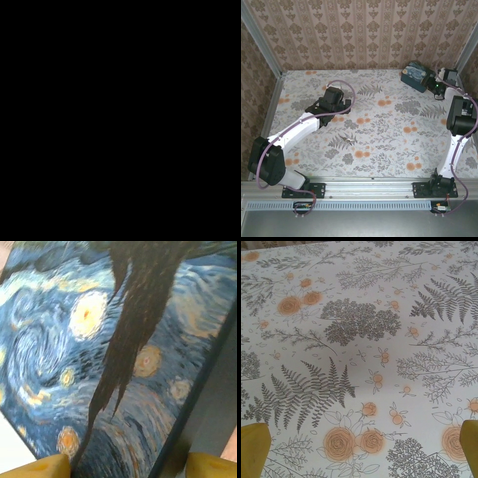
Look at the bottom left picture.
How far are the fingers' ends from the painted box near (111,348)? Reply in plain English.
The gap from the gripper tips to the painted box near (111,348) is around 4.5 cm.
